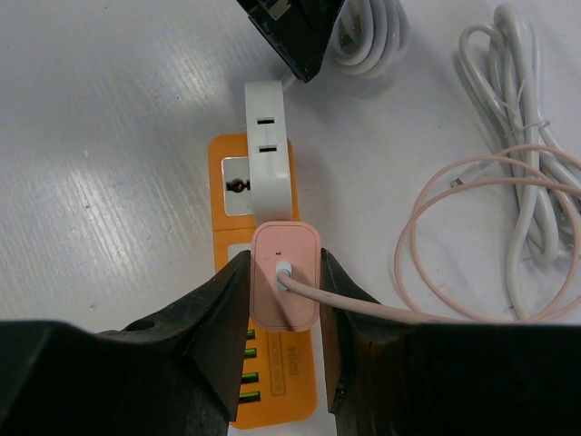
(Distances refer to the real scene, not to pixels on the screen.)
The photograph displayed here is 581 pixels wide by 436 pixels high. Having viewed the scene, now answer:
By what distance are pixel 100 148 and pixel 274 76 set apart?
0.124 meters

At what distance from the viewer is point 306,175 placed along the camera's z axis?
23.8 cm

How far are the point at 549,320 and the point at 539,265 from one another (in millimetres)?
37

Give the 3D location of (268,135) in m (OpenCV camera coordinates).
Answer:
(-0.013, -0.037, 0.163)

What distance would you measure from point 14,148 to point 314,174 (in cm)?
18.8

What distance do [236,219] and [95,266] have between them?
9.5 centimetres

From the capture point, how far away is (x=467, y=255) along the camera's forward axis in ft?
0.800

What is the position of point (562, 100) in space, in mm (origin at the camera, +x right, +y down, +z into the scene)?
(205, -90, 274)

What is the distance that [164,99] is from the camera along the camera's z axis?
23.4 cm

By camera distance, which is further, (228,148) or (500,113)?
(500,113)

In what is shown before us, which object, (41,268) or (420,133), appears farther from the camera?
(420,133)

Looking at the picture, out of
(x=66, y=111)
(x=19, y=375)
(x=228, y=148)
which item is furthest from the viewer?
(x=66, y=111)

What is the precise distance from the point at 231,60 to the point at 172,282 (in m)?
0.153

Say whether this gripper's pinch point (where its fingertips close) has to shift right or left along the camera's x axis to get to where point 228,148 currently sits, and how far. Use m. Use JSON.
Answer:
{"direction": "left", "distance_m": 0.033}

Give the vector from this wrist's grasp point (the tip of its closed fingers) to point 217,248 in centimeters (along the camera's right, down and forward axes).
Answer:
(-3.8, -0.1, 4.1)

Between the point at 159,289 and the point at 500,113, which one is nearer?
the point at 159,289

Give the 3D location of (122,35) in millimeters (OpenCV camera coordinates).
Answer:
(-119, -121, 238)

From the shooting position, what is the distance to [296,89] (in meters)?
0.248

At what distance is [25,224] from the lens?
211 millimetres

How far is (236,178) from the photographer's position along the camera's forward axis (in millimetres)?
193

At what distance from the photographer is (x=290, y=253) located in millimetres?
139

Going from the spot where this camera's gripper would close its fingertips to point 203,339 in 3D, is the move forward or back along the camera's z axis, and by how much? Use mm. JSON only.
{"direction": "back", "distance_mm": 109}

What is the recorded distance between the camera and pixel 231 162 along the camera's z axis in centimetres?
19.5

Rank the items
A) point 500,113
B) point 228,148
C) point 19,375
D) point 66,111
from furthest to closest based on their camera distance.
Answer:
point 500,113, point 66,111, point 228,148, point 19,375

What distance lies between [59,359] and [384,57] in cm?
24.7

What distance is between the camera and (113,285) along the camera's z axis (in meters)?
0.211

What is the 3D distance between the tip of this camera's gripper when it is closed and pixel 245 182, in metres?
0.062
